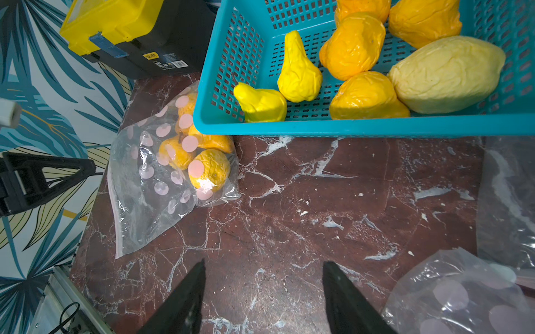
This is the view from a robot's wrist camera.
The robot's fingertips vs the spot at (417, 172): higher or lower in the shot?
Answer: Lower
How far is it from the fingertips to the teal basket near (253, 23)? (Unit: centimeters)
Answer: About 37.9 cm
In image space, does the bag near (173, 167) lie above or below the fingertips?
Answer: Above
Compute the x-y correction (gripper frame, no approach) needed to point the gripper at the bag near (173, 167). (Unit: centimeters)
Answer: Left by 17.2 cm and down by 7.7 cm
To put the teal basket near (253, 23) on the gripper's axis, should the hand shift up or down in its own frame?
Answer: Up
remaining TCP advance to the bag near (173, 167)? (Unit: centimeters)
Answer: About 25.3 cm
